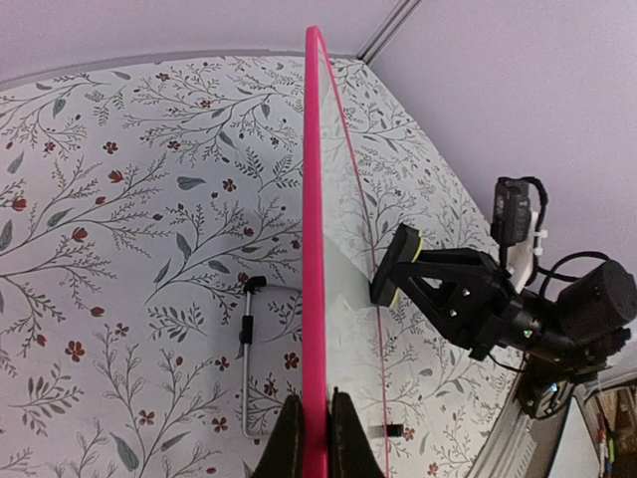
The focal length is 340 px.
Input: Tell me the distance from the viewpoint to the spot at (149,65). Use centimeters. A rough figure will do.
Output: 39
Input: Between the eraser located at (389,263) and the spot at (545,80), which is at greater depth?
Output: spot at (545,80)
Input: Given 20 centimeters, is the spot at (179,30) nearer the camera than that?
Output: no
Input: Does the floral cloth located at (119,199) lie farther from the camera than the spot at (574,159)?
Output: no
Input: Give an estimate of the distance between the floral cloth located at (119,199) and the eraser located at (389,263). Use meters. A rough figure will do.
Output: 0.26
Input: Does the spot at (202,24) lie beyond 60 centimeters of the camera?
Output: no
